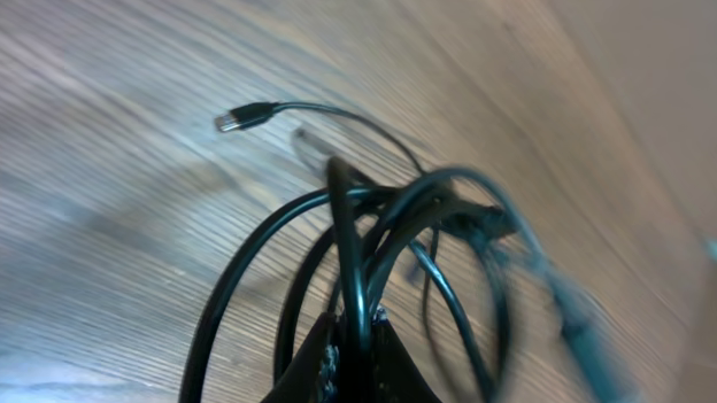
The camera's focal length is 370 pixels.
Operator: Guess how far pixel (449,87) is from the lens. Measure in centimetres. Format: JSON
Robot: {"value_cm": 38.0}
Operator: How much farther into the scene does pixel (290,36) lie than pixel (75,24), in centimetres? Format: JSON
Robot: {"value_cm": 6.7}
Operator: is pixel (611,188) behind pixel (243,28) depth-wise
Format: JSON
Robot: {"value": true}
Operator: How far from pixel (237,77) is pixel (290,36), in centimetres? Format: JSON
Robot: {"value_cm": 5.6}
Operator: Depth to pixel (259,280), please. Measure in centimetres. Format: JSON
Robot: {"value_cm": 29.4}
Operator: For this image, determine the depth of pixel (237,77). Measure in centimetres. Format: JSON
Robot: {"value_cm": 27.5}
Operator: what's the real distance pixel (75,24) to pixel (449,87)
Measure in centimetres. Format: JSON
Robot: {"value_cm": 30.7}
